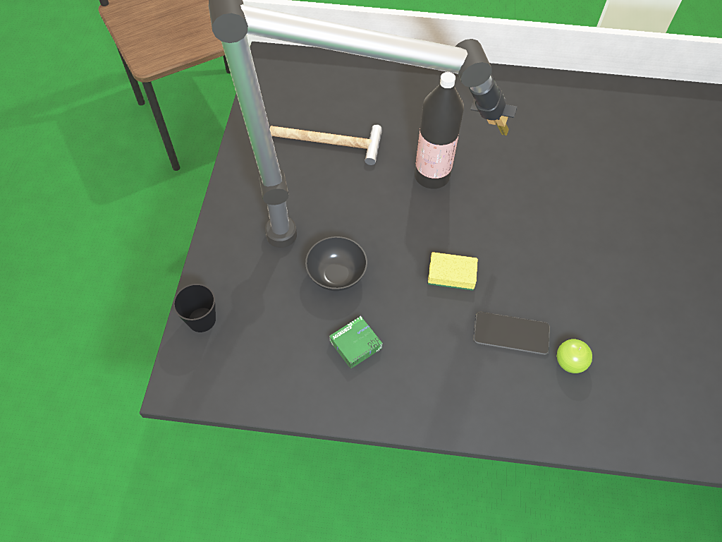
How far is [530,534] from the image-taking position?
5.966ft

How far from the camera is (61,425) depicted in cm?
196.0

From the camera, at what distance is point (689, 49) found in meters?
1.715

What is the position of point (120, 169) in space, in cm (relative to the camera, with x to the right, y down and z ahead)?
(-89.4, -37.7, 246.2)

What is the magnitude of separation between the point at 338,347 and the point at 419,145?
507mm

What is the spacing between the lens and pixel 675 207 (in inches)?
62.18

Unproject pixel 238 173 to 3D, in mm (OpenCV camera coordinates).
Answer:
(-299, -237, 1615)

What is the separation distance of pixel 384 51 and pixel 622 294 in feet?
2.558

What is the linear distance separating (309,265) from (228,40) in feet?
1.830

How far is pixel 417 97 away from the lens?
5.765 ft

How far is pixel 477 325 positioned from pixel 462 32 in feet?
2.715

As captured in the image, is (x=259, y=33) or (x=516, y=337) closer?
(x=259, y=33)

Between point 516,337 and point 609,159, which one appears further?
point 609,159

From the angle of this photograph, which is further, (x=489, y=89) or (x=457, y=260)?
(x=457, y=260)

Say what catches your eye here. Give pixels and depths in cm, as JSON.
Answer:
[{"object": "box", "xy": [355, 341], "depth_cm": 135.7}, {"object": "bottle", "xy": [438, 133], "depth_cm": 143.5}]

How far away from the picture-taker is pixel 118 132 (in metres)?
2.558

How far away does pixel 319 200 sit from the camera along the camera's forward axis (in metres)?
1.577

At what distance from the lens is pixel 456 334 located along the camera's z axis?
1.398 m
